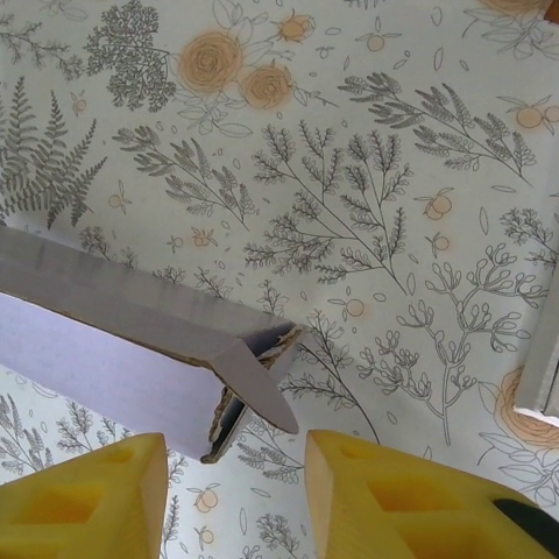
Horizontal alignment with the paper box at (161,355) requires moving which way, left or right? Left
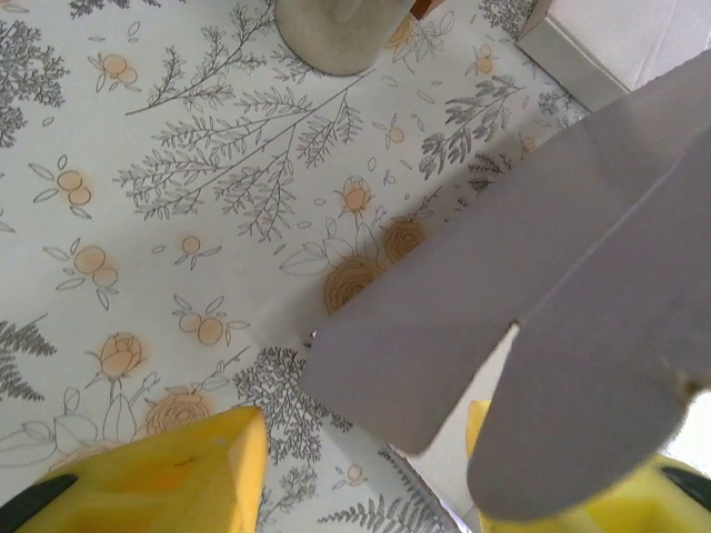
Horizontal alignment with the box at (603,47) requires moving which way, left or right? Right
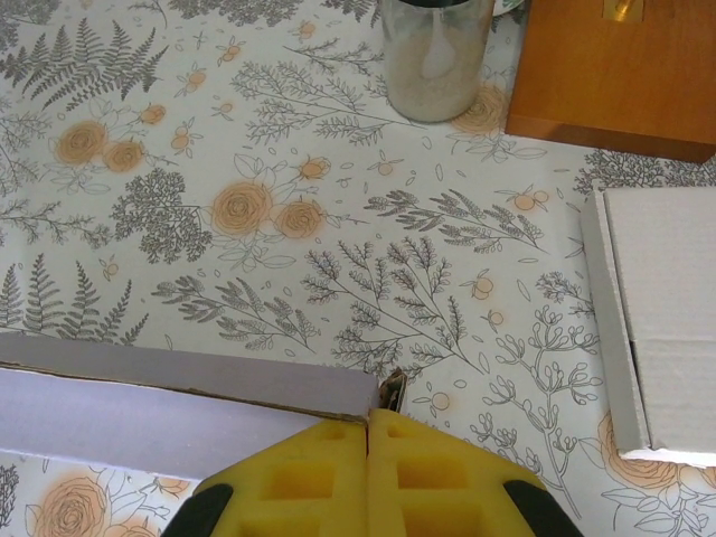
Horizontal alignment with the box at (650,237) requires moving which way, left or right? Right
